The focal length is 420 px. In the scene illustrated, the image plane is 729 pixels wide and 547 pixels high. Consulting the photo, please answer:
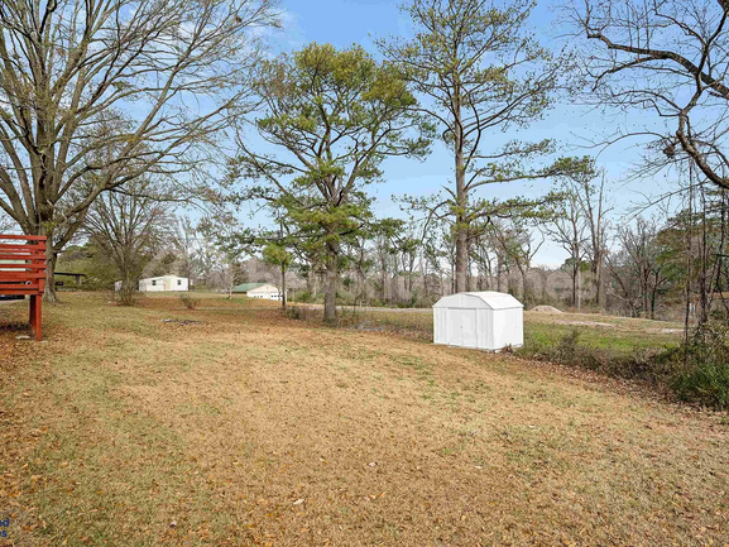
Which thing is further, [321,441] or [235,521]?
[321,441]

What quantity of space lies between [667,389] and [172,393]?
8134mm

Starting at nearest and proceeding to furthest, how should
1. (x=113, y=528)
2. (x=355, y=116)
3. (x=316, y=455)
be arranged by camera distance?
(x=113, y=528)
(x=316, y=455)
(x=355, y=116)

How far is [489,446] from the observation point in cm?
461

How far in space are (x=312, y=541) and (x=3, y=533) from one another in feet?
6.45

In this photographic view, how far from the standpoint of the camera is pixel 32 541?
266cm

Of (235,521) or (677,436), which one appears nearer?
(235,521)

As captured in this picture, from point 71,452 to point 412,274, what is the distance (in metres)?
39.9

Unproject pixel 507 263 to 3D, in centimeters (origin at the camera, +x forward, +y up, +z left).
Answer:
(3614, 89, -1249)

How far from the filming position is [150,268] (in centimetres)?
4712

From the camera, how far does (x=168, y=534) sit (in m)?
2.87

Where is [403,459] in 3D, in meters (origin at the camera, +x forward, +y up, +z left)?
(4.22, -1.89, -0.40)

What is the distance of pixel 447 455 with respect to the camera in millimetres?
4332

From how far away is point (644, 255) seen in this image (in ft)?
94.8

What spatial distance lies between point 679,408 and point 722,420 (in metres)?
0.58

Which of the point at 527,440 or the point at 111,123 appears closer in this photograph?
the point at 527,440

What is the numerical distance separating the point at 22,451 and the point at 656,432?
687 centimetres

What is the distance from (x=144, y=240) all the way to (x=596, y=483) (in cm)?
2481

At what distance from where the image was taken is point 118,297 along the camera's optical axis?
2085cm

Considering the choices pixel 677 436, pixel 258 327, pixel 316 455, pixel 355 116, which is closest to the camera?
pixel 316 455

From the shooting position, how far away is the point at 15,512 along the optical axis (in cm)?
288

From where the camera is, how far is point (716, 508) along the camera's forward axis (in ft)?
11.5

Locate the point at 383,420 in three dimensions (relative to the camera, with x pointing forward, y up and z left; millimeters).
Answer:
(5310, -1872, -244)
